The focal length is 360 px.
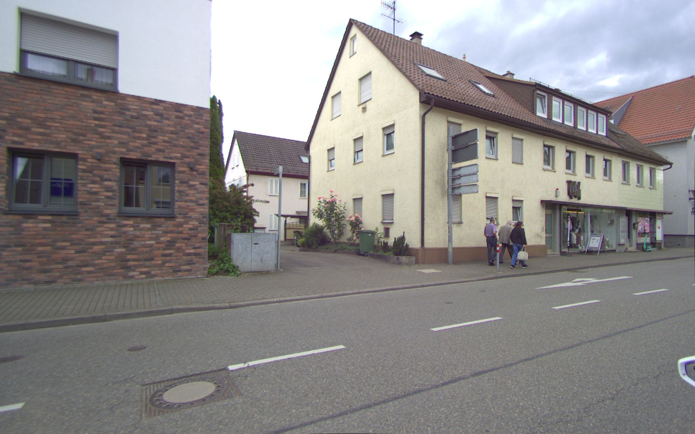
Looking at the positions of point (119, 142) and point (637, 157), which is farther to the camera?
point (637, 157)

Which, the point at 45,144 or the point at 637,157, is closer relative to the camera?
the point at 45,144

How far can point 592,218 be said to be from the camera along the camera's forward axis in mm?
21951

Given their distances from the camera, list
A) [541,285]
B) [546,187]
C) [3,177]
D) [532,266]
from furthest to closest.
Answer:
[546,187] → [532,266] → [541,285] → [3,177]

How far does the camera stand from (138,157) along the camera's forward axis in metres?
8.50

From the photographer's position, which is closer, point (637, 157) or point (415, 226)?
point (415, 226)

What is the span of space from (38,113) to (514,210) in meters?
17.0

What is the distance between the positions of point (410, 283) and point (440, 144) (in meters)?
6.53

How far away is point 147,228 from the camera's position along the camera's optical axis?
8442 millimetres

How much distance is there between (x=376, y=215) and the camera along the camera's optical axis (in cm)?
1516

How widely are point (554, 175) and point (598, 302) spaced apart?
1305 centimetres

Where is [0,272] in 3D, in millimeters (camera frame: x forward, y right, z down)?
(7107, -6971, 1023)

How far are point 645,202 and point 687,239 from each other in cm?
785

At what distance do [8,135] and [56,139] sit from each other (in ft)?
2.48

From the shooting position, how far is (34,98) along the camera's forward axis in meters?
7.41

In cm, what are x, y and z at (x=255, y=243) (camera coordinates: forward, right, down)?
(995, -265, 65)

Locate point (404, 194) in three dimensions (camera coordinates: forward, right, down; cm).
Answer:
(1359, 208, -91)

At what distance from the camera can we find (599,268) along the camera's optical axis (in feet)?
41.5

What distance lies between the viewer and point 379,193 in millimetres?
15061

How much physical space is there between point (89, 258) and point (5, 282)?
1431mm

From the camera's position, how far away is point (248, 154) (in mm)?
30041

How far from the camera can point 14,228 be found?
23.7 ft

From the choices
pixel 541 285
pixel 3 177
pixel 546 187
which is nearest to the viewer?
pixel 3 177
